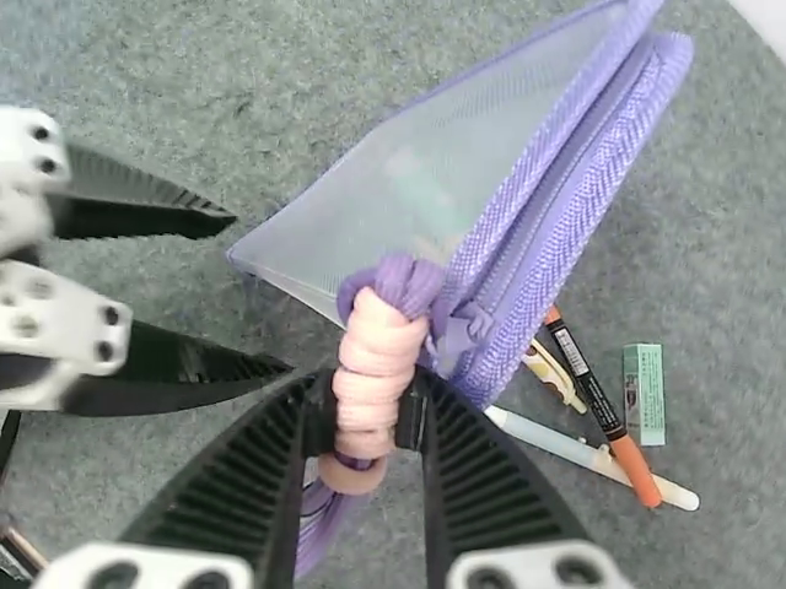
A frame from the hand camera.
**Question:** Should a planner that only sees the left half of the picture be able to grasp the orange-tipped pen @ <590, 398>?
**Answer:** no

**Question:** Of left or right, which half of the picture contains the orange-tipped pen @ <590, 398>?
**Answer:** right

